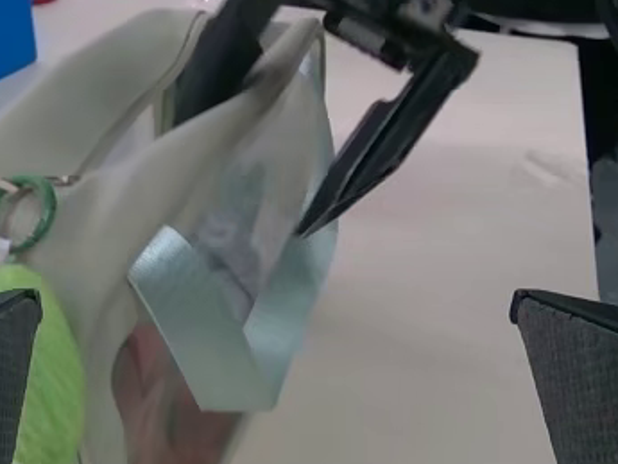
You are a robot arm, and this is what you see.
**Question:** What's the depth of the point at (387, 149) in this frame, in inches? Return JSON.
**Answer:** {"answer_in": 9.7}

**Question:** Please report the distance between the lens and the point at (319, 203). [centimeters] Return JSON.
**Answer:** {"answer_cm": 25.9}

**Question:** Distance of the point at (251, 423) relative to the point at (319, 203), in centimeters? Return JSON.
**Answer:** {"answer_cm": 11.1}

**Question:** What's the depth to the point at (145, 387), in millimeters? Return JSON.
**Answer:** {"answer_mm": 211}

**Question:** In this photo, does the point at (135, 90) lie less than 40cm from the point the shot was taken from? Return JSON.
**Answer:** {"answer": true}

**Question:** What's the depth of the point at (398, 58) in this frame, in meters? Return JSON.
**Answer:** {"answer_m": 0.255}

